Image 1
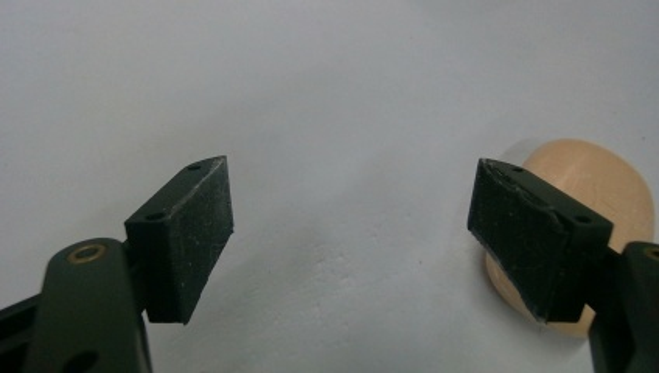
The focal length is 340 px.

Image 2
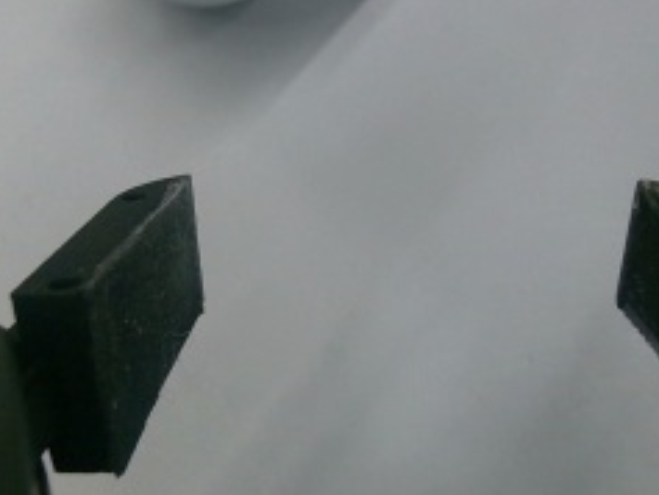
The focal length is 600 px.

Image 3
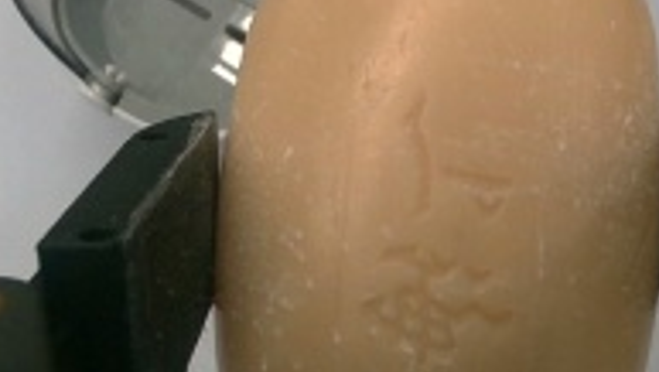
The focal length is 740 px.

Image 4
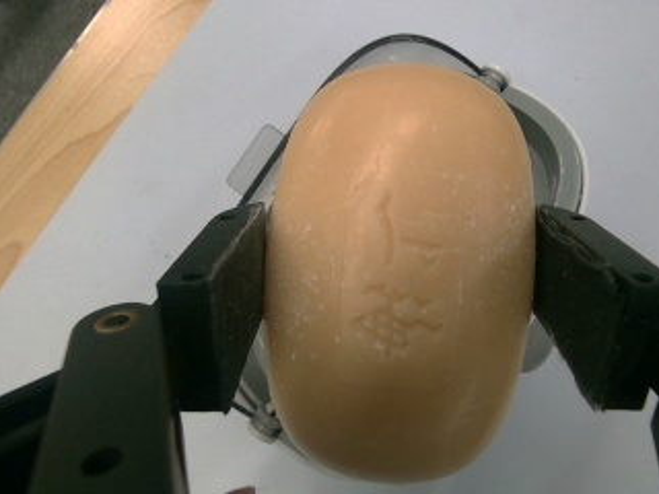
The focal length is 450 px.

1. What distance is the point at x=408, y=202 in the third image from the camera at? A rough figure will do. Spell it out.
Seventy-nine millimetres
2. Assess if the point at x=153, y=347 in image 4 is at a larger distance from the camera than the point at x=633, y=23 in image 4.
No
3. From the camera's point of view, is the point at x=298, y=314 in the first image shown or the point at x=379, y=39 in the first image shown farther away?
The point at x=379, y=39 in the first image shown
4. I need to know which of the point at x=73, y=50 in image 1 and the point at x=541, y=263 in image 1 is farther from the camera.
The point at x=73, y=50 in image 1
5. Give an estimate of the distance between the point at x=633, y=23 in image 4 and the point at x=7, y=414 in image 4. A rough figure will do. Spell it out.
Two hundred thirty-five millimetres
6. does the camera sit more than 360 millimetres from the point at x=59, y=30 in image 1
No
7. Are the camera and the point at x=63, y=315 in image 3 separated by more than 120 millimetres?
No
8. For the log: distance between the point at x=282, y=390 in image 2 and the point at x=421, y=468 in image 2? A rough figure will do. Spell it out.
Forty-eight millimetres
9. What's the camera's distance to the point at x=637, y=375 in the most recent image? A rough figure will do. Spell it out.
Seventy millimetres
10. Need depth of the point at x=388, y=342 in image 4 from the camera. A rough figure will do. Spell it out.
Seventy-nine millimetres
